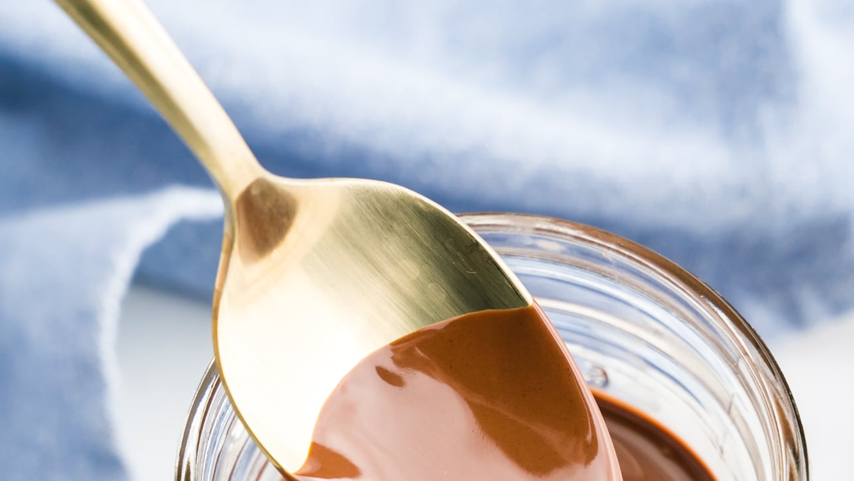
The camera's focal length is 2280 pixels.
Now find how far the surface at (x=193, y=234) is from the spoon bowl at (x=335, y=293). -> 3.9 in or so.
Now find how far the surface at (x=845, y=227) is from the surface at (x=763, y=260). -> 0.6 in or so.
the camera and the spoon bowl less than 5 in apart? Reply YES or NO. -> NO
